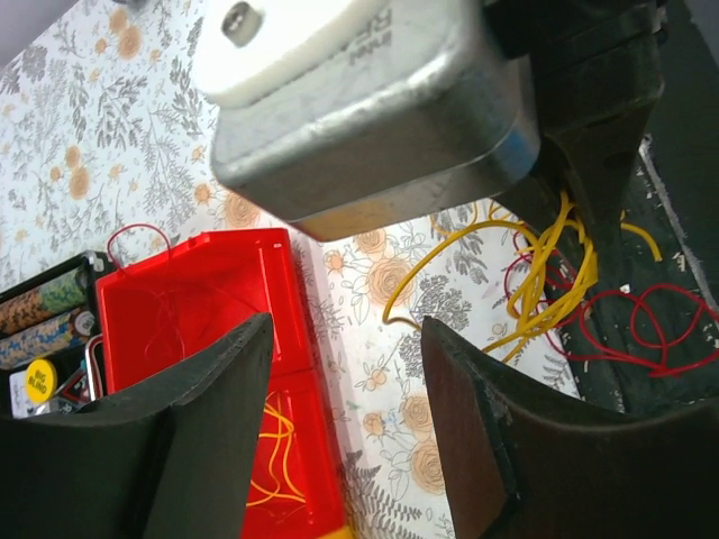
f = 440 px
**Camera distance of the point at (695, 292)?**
0.274 m

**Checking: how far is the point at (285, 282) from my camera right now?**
0.364 m

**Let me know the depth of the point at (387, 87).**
0.048 m

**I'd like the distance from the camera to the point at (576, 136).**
0.106 m

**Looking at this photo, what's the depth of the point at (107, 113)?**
0.532 m

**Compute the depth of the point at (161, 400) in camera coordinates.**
0.077 m

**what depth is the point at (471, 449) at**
0.088 m

